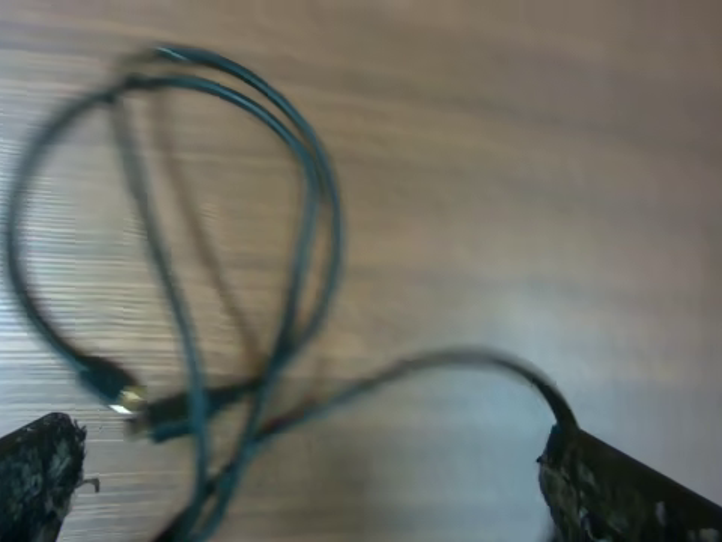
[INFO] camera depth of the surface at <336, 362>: 9.9 in
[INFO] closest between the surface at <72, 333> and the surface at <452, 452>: the surface at <72, 333>
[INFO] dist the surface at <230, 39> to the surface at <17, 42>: 3.9 in
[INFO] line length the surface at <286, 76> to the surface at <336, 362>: 6.0 in
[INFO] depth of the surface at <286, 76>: 10.1 in
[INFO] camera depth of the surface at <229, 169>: 9.5 in
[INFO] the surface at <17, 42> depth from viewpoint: 8.4 in
